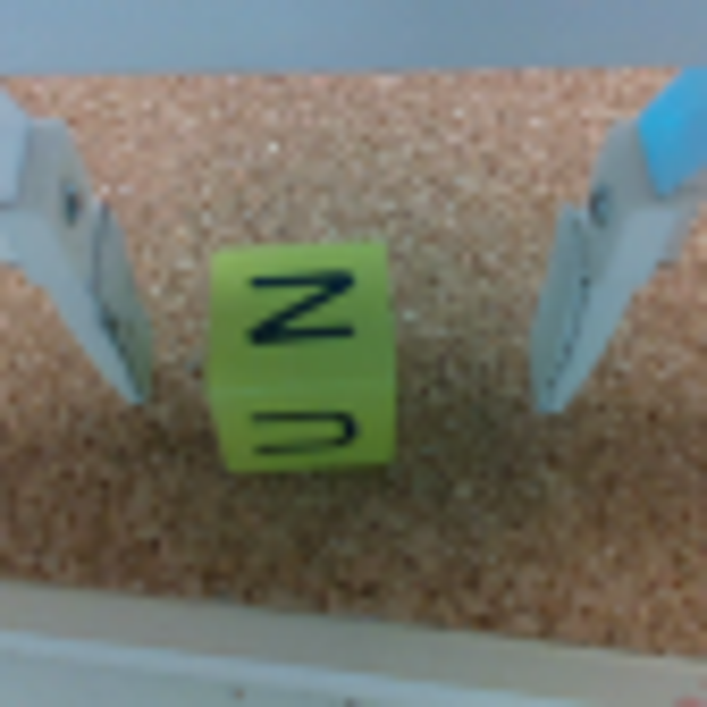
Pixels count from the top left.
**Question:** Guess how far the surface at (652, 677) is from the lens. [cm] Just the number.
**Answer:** 17.3

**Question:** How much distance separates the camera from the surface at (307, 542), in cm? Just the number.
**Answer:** 18.2

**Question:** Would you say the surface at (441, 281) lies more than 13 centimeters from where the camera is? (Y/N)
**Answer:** Y

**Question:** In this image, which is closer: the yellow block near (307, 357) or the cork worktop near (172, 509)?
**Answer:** yellow block

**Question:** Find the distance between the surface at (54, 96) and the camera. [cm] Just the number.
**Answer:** 25.3

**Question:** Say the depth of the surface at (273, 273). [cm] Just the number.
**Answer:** 15.6

